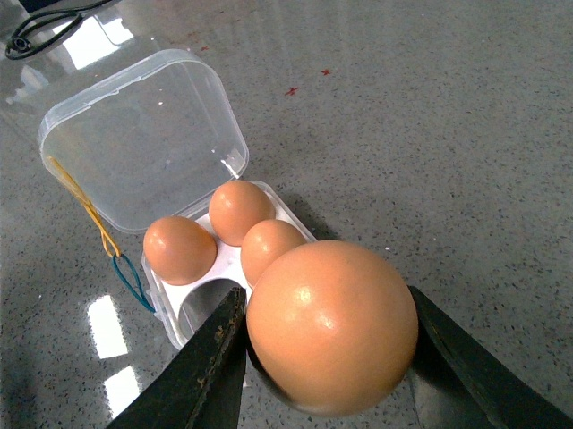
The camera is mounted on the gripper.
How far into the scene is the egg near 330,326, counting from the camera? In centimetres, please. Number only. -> 7.3
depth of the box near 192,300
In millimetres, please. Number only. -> 220
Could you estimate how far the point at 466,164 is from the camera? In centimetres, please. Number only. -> 26.5
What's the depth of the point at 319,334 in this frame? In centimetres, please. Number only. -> 7.3
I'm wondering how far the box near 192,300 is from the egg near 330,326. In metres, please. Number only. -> 0.165
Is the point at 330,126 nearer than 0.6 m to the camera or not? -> Yes
